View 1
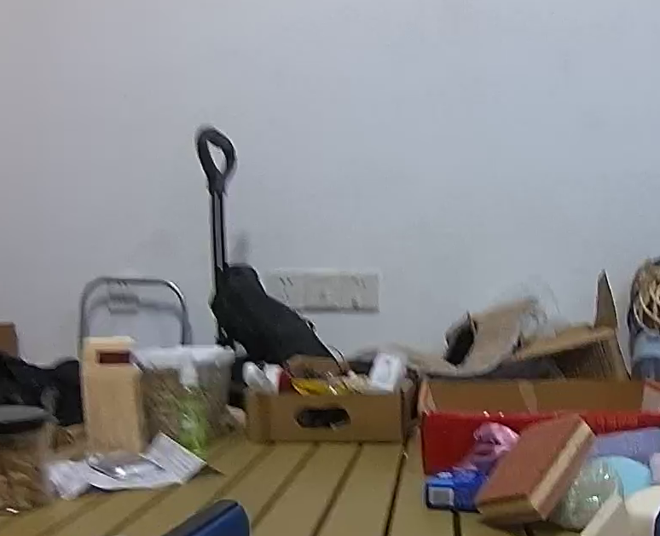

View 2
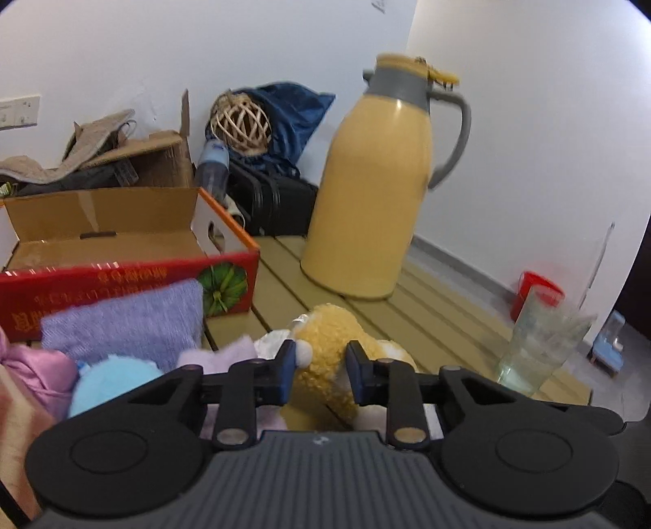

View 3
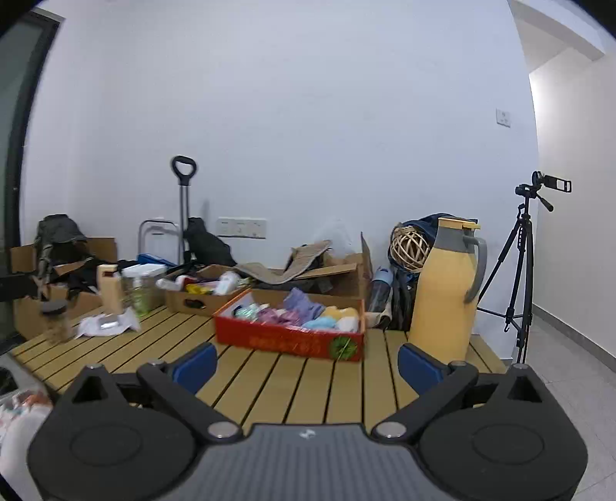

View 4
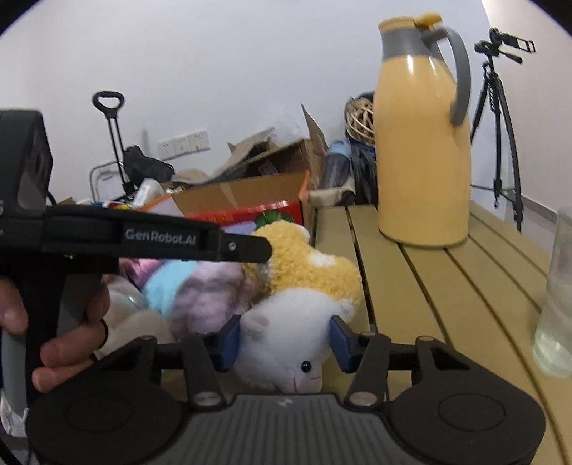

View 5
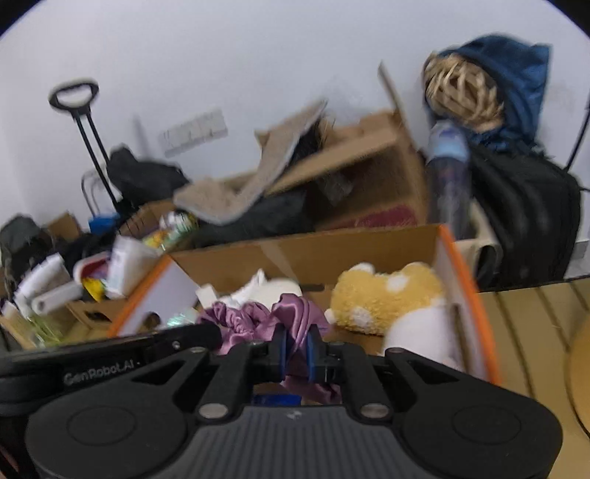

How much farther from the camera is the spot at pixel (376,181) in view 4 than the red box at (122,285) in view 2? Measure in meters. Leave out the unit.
0.29
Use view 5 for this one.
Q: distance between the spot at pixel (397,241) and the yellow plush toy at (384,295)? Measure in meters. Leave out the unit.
0.07
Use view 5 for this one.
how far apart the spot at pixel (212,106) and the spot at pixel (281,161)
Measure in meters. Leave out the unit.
0.49
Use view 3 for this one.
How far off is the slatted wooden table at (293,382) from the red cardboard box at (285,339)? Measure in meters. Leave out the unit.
0.11
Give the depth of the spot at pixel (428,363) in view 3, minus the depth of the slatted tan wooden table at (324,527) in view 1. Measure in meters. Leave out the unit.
-0.40
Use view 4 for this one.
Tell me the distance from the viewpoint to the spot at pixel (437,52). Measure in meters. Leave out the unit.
0.21
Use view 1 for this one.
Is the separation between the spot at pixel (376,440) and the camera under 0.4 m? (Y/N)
N
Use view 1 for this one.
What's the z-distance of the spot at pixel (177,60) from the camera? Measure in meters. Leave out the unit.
1.54
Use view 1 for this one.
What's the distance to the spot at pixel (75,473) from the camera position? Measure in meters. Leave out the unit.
0.67
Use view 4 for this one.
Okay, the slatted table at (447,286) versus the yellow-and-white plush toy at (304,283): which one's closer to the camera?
yellow-and-white plush toy
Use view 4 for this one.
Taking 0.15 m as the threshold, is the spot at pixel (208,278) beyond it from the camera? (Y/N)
Y
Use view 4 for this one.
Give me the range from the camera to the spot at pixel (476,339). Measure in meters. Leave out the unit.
0.16
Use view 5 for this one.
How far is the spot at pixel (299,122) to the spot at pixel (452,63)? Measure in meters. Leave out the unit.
0.40
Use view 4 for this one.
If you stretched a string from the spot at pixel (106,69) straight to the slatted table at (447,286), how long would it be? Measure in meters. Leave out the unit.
1.59
